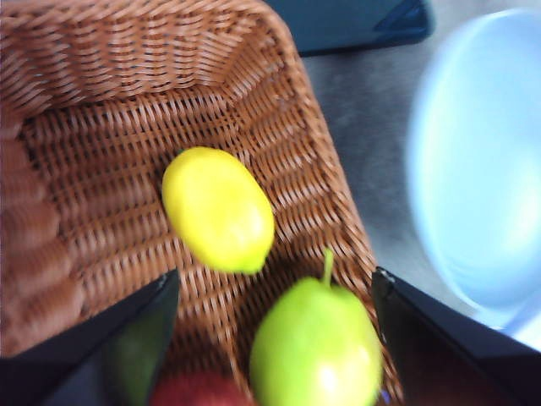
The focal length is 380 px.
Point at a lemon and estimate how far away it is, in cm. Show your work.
Pixel: (217, 211)
Edge pixels: (179, 155), (260, 269)
Apparent size = √((260 - 179)² + (269 - 155)²) = 140 px
Actual size ≈ 8.0 cm
Distance from the camera = focal length × actual size / apparent size = 380 × 8.0 / 140 = 21.7 cm
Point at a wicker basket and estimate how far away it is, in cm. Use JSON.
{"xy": [101, 110], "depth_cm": 23.7}
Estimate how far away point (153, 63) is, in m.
0.239
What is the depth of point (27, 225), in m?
0.188
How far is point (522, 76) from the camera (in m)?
0.296
